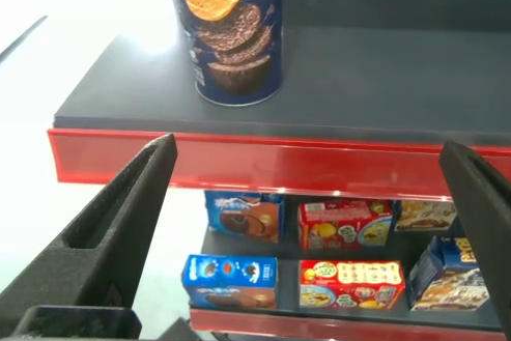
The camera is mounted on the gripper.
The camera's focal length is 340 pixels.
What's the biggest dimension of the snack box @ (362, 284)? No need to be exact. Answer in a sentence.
The object referred to as the snack box @ (362, 284) is roughly 15 centimetres long.
